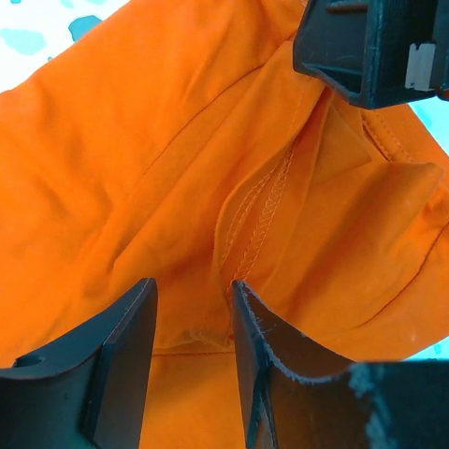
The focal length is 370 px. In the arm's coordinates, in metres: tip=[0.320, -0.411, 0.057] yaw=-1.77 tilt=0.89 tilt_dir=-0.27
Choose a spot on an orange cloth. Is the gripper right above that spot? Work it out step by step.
Orange cloth: pixel (168, 153)
Going straight down, the gripper lands at: (191, 281)
Error right in the picture ~ -0.010 m
Error up in the picture ~ 0.061 m
Picture right, in the arm's axes = (cos(yaw), sin(yaw)) = (cos(-1.77), sin(-1.77)) = (-0.198, -0.980)
Picture up, in the arm's axes = (-sin(yaw), cos(yaw)) = (0.980, -0.198)
Move = error right * picture right + error up * picture up = -0.010 * (-0.198, -0.980) + 0.061 * (0.980, -0.198) = (0.062, -0.002) m
Goal = tip + move = (0.320, -0.411) + (0.062, -0.002) = (0.382, -0.413) m
Length of the move = sqrt(0.062**2 + (-0.002)**2) = 0.062 m
Lined up (within 0.02 m)? 0.062 >= 0.02, so no
